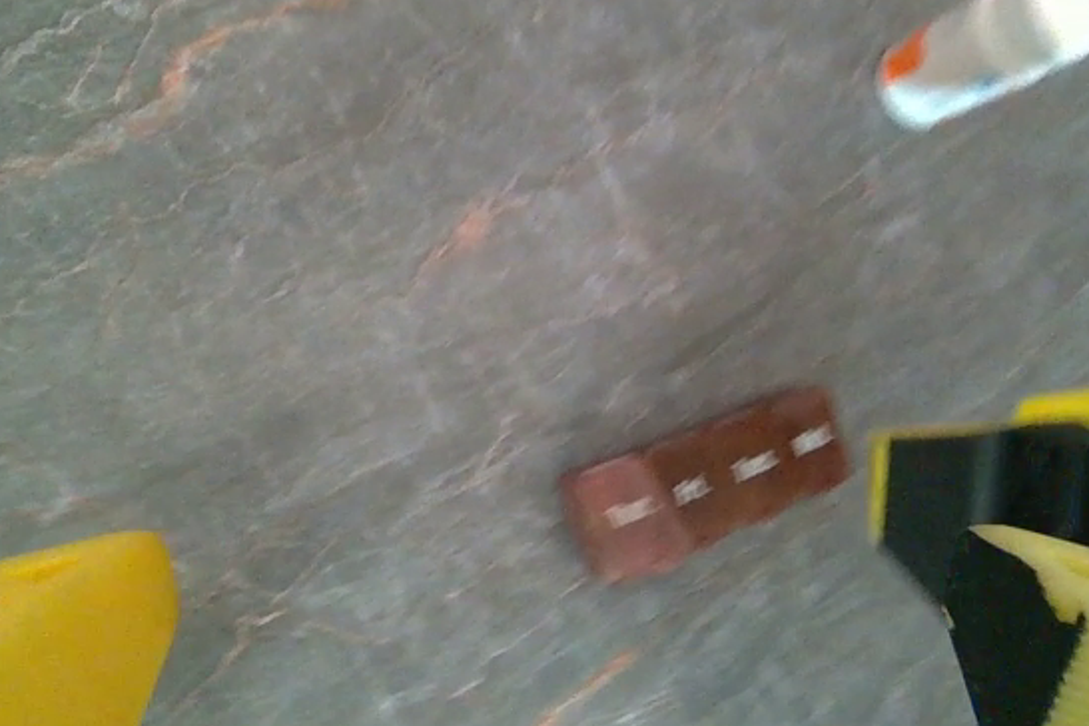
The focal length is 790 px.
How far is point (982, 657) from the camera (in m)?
0.085
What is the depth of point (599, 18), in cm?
32.8
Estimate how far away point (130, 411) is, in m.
0.245
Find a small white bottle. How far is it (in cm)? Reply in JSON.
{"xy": [1042, 16], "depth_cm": 30.0}
